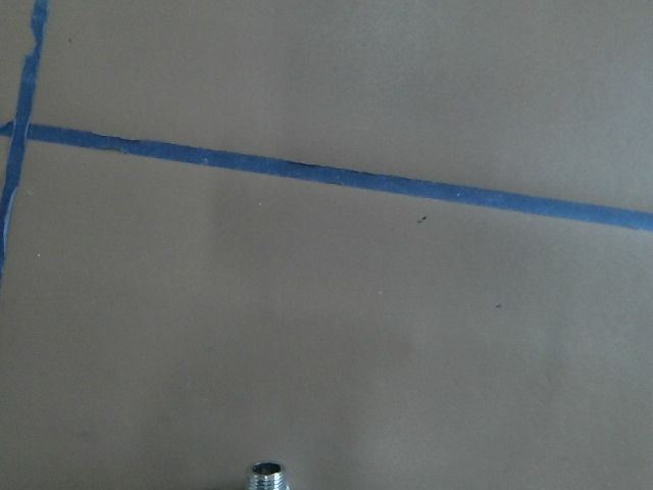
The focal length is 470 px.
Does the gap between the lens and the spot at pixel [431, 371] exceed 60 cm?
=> No.
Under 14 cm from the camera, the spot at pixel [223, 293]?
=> No.
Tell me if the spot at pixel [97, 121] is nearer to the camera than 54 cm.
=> Yes.
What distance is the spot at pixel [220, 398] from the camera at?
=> Looks like 27.3 cm.
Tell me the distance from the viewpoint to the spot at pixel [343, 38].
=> About 27.6 cm from the camera.
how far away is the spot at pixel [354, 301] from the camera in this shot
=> It's about 27.2 cm away.
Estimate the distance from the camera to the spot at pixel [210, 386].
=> Roughly 27.4 cm.
